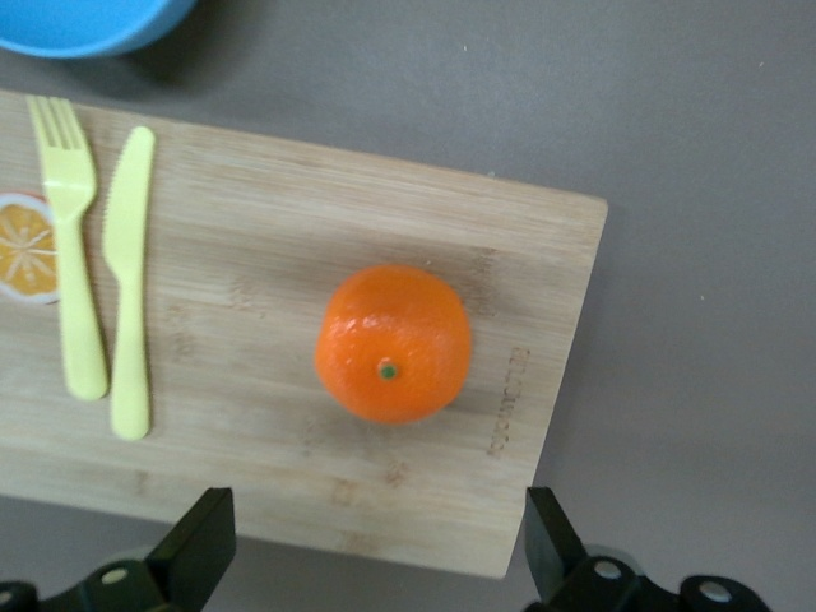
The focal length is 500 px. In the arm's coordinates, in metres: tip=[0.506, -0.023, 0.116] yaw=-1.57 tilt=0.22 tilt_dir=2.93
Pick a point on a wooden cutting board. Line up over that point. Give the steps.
Wooden cutting board: at (262, 222)
Spot straight below the gripper: (394, 412)
Error right in the picture: about -0.070 m
Error up in the picture: about 0.078 m
Picture right, in the arm's axes = (cos(yaw), sin(yaw)) = (cos(-1.57), sin(-1.57)) = (0.001, -1.000)
Picture up, in the arm's axes = (-sin(yaw), cos(yaw)) = (1.000, 0.001)
Move = error right * picture right + error up * picture up = -0.070 * (0.001, -1.000) + 0.078 * (1.000, 0.001) = (0.078, 0.070) m
New position = tip + move = (0.506, -0.023) + (0.078, 0.070) = (0.584, 0.047) m
Length of the move = sqrt(0.078^2 + 0.070^2) = 0.105 m
Lined up before moving (within 0.02 m)? 0.105 >= 0.02, so no
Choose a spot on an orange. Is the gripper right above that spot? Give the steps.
Orange: at (392, 353)
Spot straight below the gripper: (394, 412)
Error right in the picture: about 0.000 m
Error up in the picture: about 0.029 m
Picture right, in the arm's axes = (cos(yaw), sin(yaw)) = (cos(-1.57), sin(-1.57)) = (0.001, -1.000)
Picture up, in the arm's axes = (-sin(yaw), cos(yaw)) = (1.000, 0.001)
Move = error right * picture right + error up * picture up = 0.000 * (0.001, -1.000) + 0.029 * (1.000, 0.001) = (0.029, 0.000) m
New position = tip + move = (0.506, -0.023) + (0.029, 0.000) = (0.535, -0.023) m
Length of the move = sqrt(0.029^2 + 0.000^2) = 0.029 m
Lined up (within 0.02 m)? 0.029 >= 0.02, so no
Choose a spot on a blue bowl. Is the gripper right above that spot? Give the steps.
Blue bowl: at (43, 28)
Spot straight below the gripper: (394, 412)
Error right in the picture: about -0.149 m
Error up in the picture: about 0.164 m
Picture right, in the arm's axes = (cos(yaw), sin(yaw)) = (cos(-1.57), sin(-1.57)) = (0.001, -1.000)
Picture up, in the arm's axes = (-sin(yaw), cos(yaw)) = (1.000, 0.001)
Move = error right * picture right + error up * picture up = -0.149 * (0.001, -1.000) + 0.164 * (1.000, 0.001) = (0.164, 0.149) m
New position = tip + move = (0.506, -0.023) + (0.164, 0.149) = (0.670, 0.126) m
Length of the move = sqrt(0.164^2 + 0.149^2) = 0.222 m
Lined up (within 0.02 m)? 0.222 >= 0.02, so no
